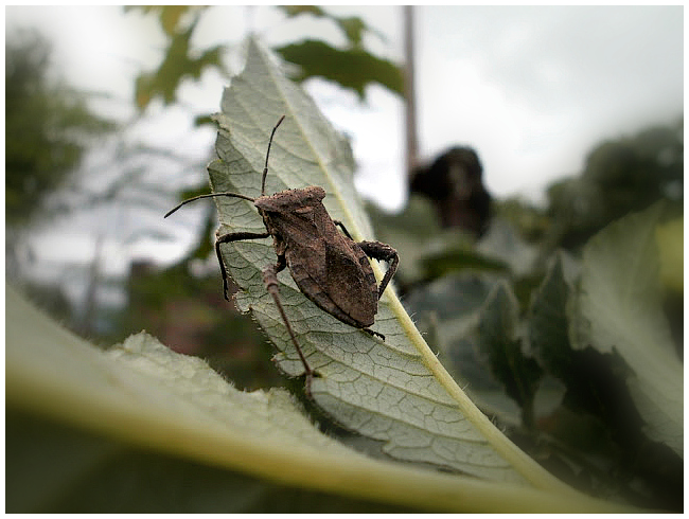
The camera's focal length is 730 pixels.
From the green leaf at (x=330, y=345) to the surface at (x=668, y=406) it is 3.3 cm.
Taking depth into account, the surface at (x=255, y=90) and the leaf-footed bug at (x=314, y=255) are 2.0 cm apart.
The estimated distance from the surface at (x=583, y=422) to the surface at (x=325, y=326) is 2.9 cm.
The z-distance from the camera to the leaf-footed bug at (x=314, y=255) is 8.1 cm.
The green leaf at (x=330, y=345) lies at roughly 7.3 cm from the camera.
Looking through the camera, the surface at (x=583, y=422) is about 7.6 cm away.
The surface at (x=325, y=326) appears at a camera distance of 7.6 cm.
